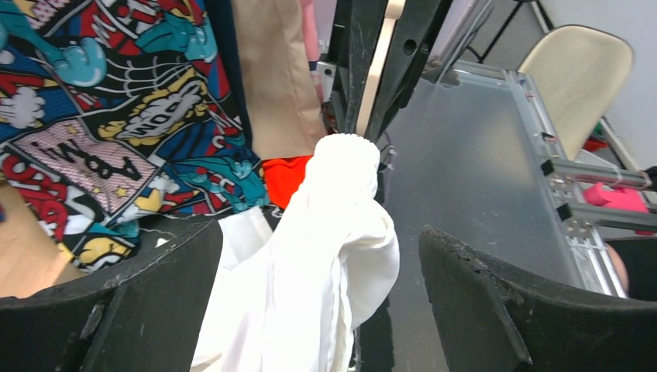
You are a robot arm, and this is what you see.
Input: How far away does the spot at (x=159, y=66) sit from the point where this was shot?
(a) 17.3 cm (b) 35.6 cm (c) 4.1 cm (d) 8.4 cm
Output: (b)
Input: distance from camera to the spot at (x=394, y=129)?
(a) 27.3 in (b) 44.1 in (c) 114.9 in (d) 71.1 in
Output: (a)
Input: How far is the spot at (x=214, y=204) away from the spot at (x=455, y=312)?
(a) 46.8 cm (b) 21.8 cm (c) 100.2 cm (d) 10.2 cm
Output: (a)
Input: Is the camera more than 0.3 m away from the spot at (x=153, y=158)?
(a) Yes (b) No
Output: (a)
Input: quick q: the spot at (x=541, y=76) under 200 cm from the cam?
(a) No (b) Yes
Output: (b)
